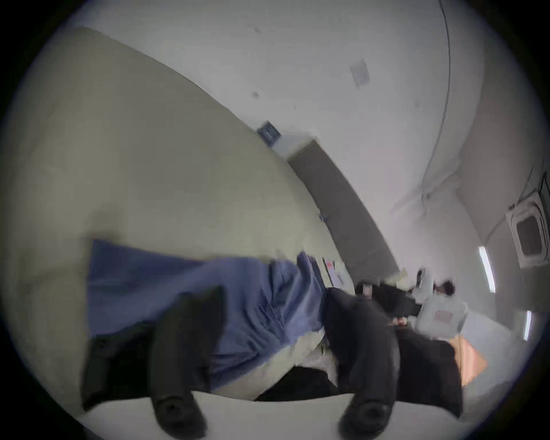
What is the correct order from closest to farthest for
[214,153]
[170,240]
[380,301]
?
[170,240], [380,301], [214,153]

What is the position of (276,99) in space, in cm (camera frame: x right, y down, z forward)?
(1.0, -82.1, 90.3)

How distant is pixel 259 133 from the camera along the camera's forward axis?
3.601 feet

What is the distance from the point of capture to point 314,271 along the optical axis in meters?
0.522

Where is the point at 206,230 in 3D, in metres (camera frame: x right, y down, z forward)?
(-0.106, 0.015, 0.235)

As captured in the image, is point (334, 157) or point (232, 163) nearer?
point (232, 163)

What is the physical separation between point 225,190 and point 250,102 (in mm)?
881

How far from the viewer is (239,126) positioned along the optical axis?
75.5 centimetres

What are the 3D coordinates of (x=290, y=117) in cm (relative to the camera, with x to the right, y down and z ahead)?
(11.0, -77.3, 106.2)

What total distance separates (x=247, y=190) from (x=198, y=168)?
0.522 ft

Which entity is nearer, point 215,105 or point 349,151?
point 215,105

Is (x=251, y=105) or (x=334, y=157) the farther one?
(x=334, y=157)

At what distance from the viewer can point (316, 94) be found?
932mm

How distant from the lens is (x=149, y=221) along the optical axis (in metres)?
0.158

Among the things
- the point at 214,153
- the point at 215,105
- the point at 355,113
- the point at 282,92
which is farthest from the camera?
the point at 355,113

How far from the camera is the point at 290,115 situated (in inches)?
40.99

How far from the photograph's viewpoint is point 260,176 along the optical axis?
22.50 inches

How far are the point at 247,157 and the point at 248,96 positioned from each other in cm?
61.5

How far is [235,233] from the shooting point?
0.963 ft

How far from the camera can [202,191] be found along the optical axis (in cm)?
27.3

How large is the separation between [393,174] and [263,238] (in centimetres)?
283.8

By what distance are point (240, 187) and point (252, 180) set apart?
0.344ft

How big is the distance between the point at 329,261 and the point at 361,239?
281 mm
